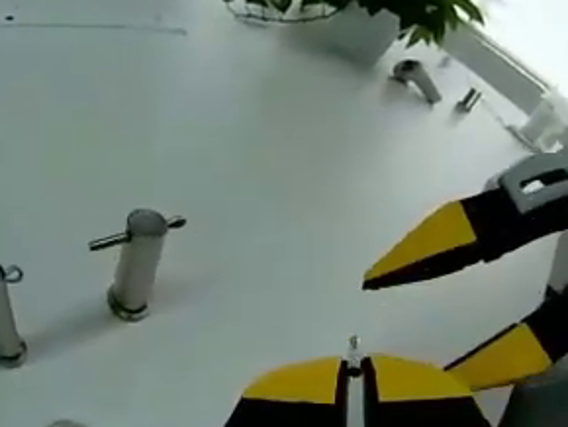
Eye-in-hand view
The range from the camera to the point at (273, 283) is 28.0cm.
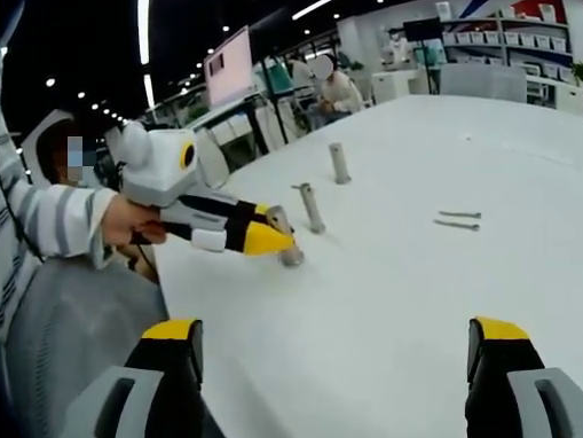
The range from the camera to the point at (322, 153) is 54.6cm.
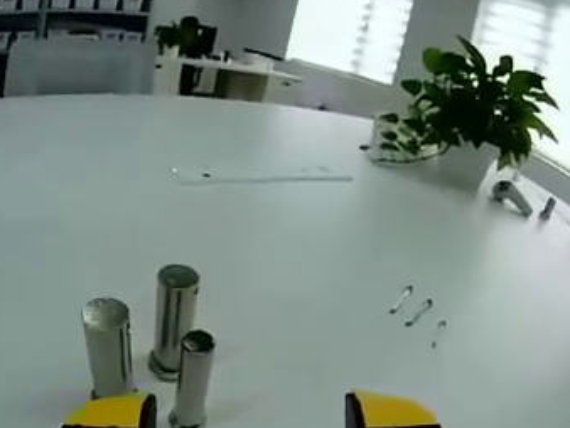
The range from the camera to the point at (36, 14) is 322.6cm.
